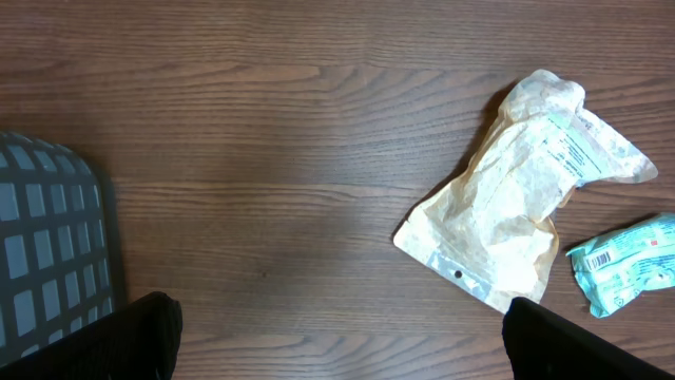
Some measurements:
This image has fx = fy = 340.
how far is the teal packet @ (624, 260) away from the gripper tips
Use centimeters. 38
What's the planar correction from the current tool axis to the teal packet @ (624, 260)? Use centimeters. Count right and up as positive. 29, -14
